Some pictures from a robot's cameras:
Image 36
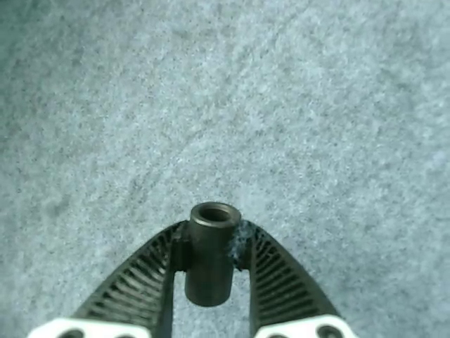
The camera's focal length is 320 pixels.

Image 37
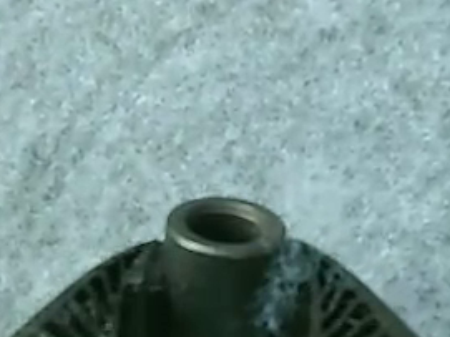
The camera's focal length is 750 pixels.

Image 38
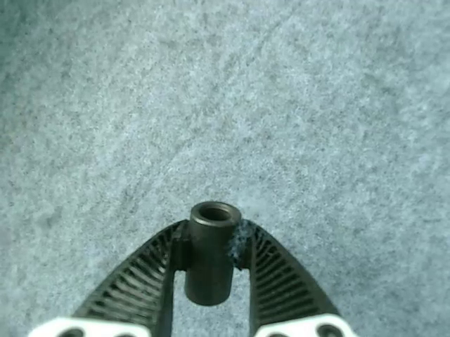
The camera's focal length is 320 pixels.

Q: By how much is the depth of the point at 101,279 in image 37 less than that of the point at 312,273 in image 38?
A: 3.3cm
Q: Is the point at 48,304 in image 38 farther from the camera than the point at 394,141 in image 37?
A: yep
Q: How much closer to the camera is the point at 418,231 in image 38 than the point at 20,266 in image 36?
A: 5.5cm
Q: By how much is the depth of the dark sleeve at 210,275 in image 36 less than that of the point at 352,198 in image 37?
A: 4.3cm
